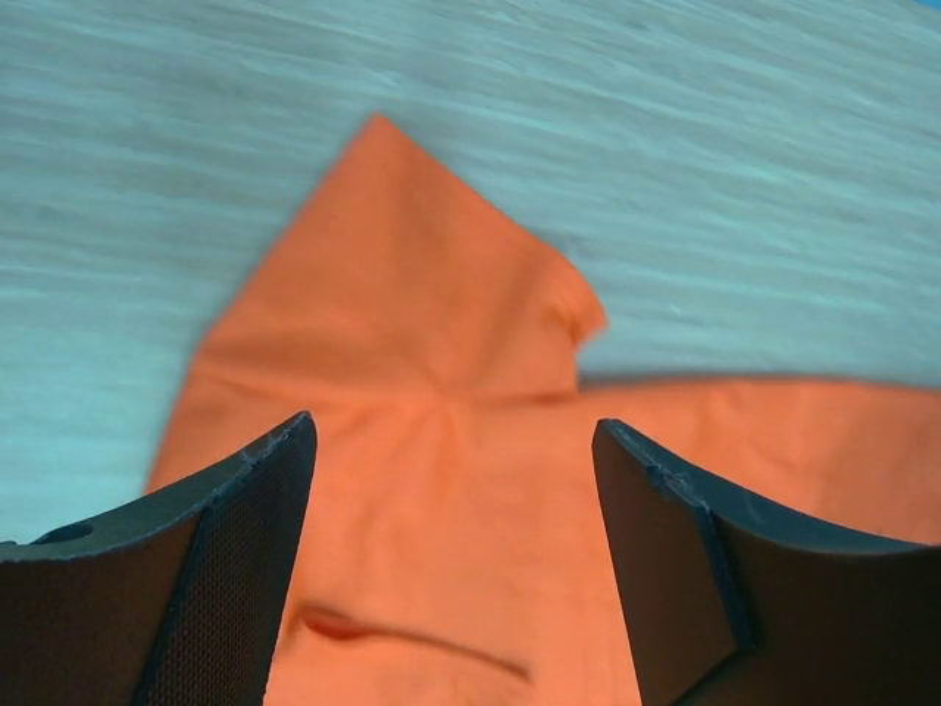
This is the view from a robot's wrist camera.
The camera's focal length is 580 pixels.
If the hand keeps moving straight where it points, how far until the fingertips are level with the cloth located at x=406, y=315? (in millimetres) Just the number. Answer: 111
Lateral offset, tool tip to the cloth? (in millimetres) Just the number. Positive means left. Answer: 27
